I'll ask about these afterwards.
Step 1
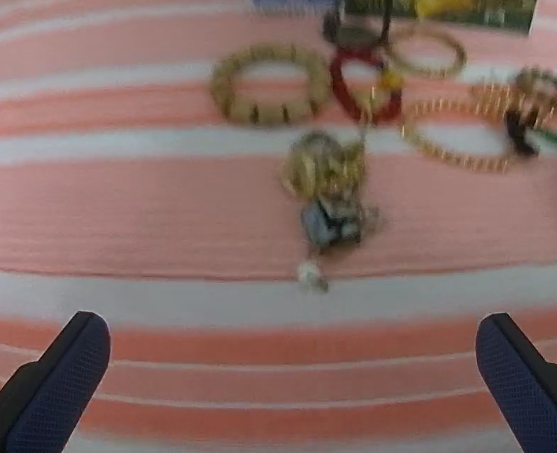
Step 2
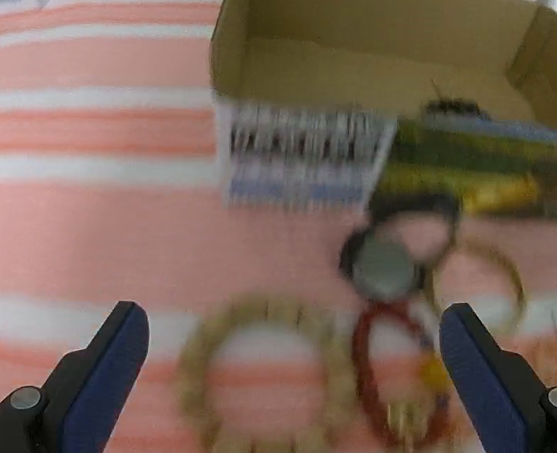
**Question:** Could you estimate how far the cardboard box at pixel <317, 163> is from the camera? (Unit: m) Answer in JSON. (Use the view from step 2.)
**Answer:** {"value_m": 0.221}

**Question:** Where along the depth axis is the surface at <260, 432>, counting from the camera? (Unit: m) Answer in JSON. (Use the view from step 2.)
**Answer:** {"value_m": 0.179}

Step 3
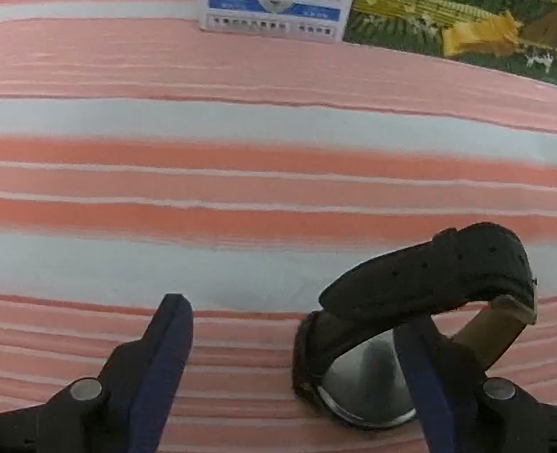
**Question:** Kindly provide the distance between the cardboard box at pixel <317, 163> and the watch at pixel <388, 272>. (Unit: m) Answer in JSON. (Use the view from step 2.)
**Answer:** {"value_m": 0.070}

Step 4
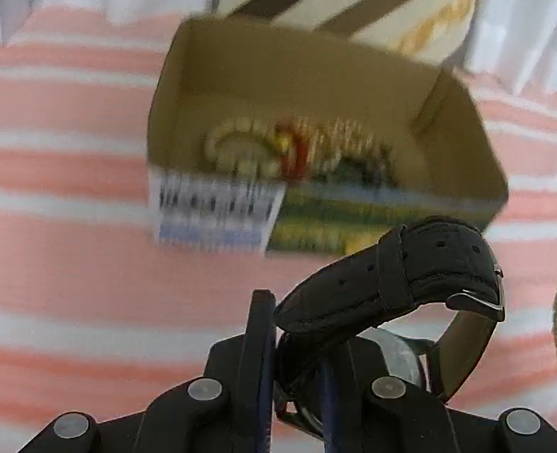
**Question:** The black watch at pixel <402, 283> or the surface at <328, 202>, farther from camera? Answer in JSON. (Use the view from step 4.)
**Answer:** {"value": "surface at <328, 202>"}

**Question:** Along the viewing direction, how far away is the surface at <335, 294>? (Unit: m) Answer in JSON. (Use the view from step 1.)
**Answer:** {"value_m": 0.198}

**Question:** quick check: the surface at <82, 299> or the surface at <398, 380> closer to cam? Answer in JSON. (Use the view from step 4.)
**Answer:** {"value": "surface at <398, 380>"}

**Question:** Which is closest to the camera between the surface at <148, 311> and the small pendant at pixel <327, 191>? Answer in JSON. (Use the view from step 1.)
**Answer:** {"value": "surface at <148, 311>"}

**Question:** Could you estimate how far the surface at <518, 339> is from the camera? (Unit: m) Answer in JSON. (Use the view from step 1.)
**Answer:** {"value_m": 0.086}

